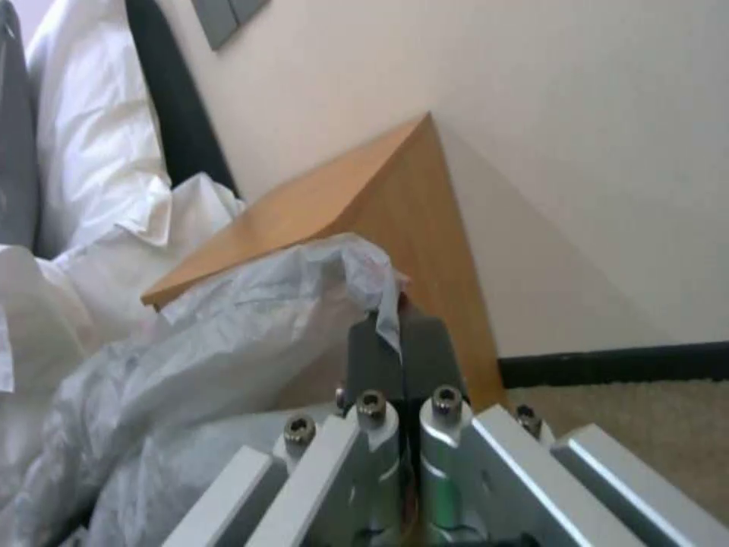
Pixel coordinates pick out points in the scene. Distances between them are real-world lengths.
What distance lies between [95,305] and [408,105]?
1.815ft

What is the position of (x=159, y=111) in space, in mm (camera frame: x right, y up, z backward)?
(-435, 259, -775)

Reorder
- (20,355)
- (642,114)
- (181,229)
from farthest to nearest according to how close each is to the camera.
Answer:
(181,229), (642,114), (20,355)

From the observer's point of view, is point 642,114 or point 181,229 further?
point 181,229

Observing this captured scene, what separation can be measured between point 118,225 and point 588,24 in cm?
75.5

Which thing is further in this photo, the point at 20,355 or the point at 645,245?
the point at 645,245

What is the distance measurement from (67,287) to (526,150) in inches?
25.23

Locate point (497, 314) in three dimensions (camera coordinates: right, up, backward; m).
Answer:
(0.250, -0.055, -0.703)

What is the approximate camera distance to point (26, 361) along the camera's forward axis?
1.267ft

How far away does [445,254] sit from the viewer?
0.572 meters

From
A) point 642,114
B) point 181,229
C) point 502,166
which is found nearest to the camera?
point 642,114

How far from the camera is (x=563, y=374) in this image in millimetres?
684

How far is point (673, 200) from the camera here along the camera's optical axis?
1.675 feet

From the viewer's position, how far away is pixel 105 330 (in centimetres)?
55.4

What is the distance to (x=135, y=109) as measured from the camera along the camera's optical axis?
710 millimetres

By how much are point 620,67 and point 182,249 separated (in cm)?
73.8

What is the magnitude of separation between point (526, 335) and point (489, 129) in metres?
0.300

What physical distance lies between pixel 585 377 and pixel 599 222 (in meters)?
0.228

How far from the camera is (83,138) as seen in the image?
2.192 ft

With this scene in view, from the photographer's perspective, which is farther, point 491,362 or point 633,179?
point 491,362

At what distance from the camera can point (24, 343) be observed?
381 millimetres

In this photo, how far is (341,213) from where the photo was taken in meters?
0.370

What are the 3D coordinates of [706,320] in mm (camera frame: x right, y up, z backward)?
(512, -51, -552)
